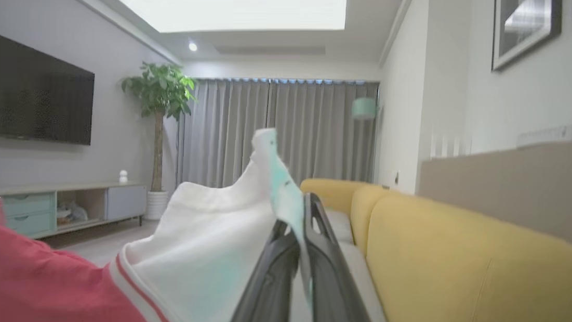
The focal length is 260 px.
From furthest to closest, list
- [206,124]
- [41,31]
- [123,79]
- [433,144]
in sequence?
[206,124] > [123,79] > [41,31] > [433,144]

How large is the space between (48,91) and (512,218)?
3.17m

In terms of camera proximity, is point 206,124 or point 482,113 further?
point 206,124

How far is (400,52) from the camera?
8.095 ft

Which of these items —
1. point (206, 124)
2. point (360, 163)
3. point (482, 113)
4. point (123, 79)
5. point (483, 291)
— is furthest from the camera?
point (206, 124)

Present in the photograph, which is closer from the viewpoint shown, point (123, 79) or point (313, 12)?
point (313, 12)

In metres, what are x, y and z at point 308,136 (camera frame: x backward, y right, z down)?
(-3.792, 0.338, -0.361)

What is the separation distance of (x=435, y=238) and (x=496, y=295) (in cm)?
21.8

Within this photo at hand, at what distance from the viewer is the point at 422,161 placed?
1598mm

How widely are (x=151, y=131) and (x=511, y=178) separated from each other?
3.79 m

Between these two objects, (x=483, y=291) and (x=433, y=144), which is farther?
(x=433, y=144)

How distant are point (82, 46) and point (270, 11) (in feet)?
6.19

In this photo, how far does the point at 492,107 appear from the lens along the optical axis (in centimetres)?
133.0

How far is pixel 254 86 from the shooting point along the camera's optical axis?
155.94 inches

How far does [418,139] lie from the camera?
5.450 ft

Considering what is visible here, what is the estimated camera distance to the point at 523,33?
1077 millimetres

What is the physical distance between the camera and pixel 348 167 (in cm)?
367.6

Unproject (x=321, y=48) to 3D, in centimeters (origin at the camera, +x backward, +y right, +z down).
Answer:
(-343.2, 46.3, -146.1)

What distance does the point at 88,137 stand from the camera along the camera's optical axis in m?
2.58

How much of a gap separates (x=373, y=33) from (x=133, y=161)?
10.580ft

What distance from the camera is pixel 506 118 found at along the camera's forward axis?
1207mm

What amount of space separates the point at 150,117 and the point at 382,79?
3125 mm

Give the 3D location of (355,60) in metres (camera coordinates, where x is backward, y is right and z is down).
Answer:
(-3.642, 0.974, -1.395)
